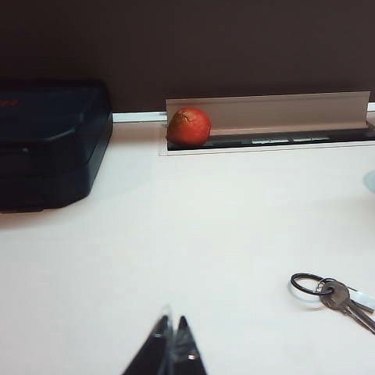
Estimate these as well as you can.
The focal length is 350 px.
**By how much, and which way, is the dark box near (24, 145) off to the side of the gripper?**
Left by 189 millimeters

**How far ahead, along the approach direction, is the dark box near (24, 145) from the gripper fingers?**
291 millimeters

